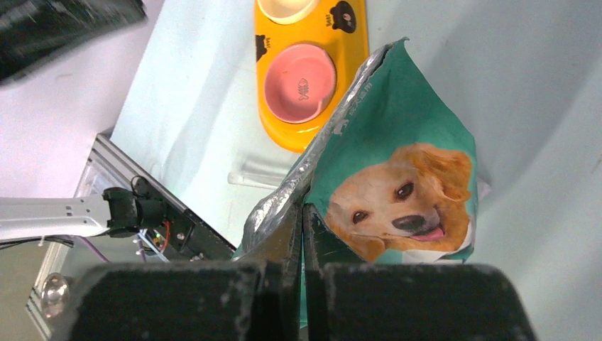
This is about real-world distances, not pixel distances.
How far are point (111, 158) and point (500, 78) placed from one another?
832 mm

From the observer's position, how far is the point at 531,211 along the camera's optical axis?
0.386 meters

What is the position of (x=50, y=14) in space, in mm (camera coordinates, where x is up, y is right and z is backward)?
(68, -110, -131)

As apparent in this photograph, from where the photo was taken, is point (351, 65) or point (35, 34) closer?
point (35, 34)

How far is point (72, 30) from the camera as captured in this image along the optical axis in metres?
0.136

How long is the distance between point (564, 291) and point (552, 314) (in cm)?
3.2

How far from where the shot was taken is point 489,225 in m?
0.405

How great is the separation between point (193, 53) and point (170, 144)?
20.5 cm

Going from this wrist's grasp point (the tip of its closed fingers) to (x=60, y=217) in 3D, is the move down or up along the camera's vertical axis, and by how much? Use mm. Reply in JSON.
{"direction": "down", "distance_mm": 51}

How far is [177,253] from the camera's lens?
2.097ft

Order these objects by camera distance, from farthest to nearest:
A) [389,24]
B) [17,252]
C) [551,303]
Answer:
[17,252], [389,24], [551,303]

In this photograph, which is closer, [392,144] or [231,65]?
[392,144]

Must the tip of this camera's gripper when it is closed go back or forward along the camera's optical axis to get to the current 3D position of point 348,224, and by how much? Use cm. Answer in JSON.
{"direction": "forward", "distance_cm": 2.6}

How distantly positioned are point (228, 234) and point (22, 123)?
20.42 inches

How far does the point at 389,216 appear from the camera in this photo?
0.601 ft

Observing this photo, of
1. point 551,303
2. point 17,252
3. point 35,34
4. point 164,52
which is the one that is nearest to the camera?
point 35,34

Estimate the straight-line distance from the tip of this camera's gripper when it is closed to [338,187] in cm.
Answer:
2.6

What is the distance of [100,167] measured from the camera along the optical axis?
780 millimetres

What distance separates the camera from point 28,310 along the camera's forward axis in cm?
86.8

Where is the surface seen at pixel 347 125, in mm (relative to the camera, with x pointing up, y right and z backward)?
(21, 21, -145)

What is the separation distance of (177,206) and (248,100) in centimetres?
27.1

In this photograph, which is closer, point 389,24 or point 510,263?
point 510,263

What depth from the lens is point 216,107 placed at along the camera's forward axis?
0.624 meters

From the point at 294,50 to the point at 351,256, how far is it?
0.474 metres

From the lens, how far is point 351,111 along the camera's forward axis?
14.1 centimetres

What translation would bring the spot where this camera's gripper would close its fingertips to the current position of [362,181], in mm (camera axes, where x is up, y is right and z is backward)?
(12, 34, -22)

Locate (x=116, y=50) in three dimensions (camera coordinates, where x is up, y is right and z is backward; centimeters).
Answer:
(28.9, -44.9, -72.7)
